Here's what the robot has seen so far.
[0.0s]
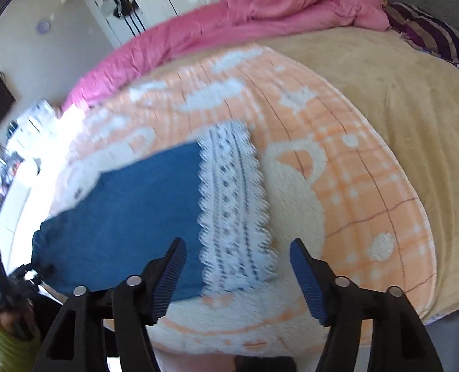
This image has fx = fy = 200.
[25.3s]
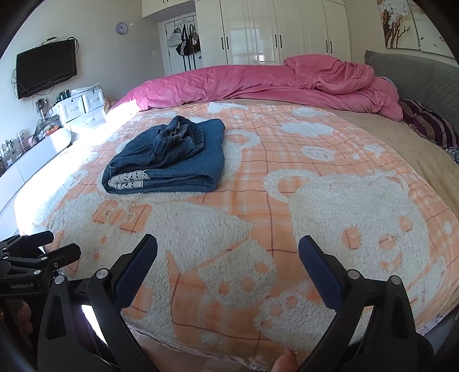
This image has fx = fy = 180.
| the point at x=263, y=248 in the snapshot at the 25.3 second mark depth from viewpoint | 14 centimeters |
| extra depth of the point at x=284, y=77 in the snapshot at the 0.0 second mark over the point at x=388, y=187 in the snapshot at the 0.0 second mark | 18 centimeters |
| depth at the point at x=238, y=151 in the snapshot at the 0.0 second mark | 23 centimeters |
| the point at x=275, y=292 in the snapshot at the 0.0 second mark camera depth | 15 centimeters |
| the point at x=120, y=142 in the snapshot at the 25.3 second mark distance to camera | 45 centimeters |
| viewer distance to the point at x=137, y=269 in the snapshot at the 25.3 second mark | 8 centimeters |
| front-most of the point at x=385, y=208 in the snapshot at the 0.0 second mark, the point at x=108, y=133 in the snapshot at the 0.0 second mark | the point at x=385, y=208 in the snapshot at the 0.0 second mark |
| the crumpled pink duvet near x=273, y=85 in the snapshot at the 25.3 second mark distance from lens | 72 centimeters |
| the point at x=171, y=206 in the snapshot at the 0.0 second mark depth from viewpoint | 23 centimeters |
